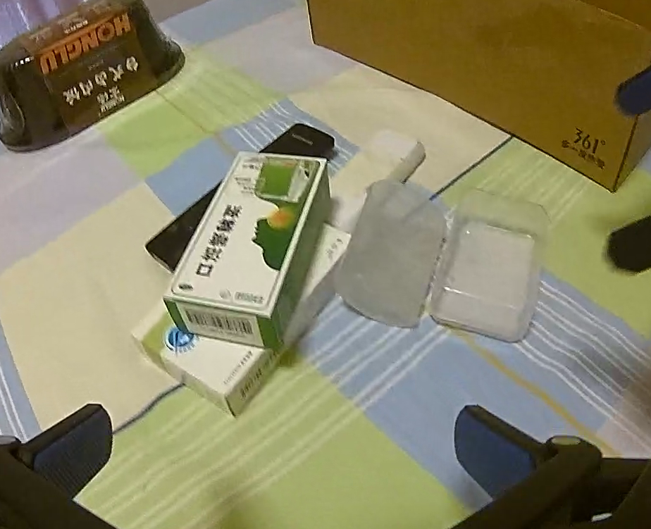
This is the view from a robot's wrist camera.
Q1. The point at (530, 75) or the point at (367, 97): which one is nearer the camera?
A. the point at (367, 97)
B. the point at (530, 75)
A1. B. the point at (530, 75)

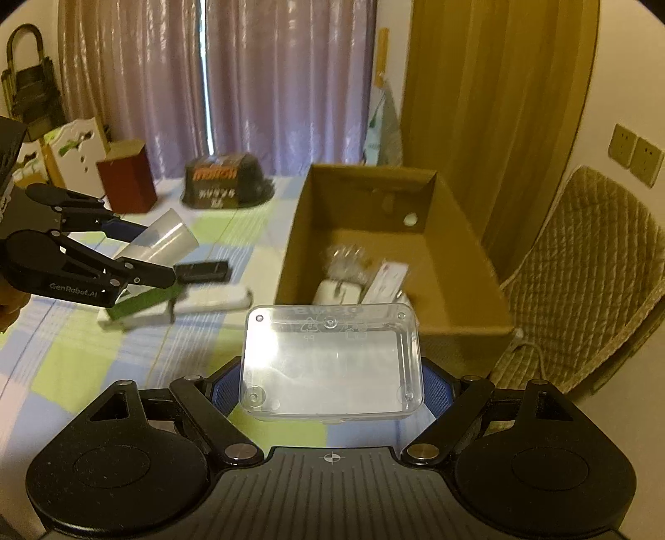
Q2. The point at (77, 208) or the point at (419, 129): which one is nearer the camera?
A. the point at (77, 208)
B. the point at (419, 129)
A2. A. the point at (77, 208)

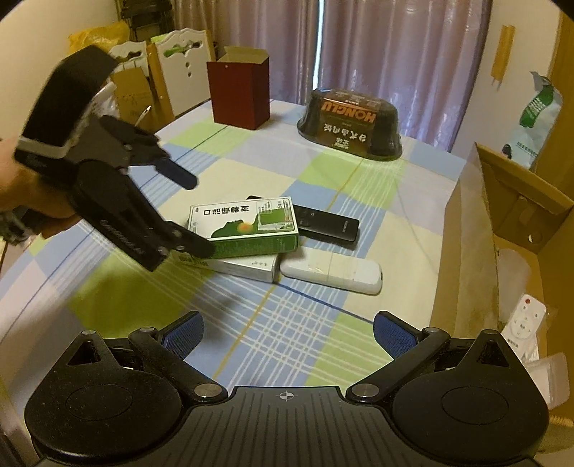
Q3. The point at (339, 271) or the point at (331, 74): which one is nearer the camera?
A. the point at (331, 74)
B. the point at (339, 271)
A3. B. the point at (339, 271)

